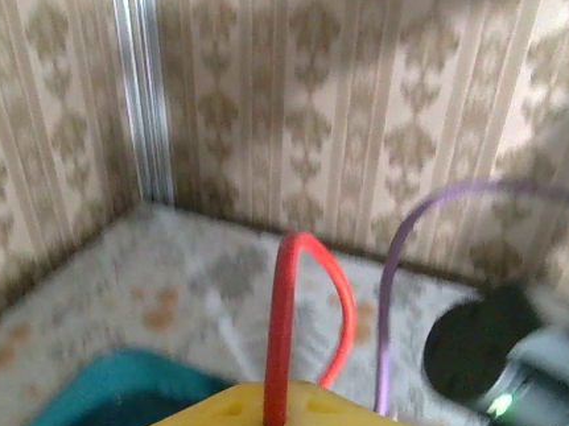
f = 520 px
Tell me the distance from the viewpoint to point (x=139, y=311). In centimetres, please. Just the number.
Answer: 62.4
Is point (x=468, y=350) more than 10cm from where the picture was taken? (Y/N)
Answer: Y
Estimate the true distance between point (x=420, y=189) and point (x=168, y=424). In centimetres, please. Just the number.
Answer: 65.9
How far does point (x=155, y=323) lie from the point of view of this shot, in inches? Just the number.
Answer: 24.0
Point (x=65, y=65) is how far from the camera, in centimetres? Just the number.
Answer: 63.7
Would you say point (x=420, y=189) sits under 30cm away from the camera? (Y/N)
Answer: N
